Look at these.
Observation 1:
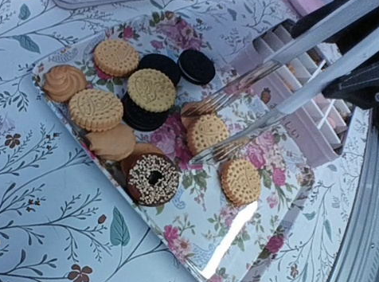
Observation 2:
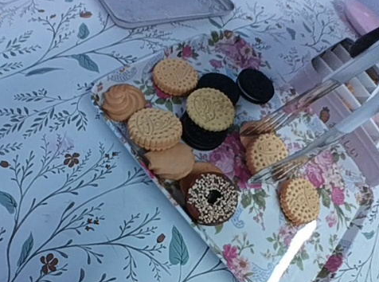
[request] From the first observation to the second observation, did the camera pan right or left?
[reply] left
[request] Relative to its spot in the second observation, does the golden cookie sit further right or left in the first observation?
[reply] left
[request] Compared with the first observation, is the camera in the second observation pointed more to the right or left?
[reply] left
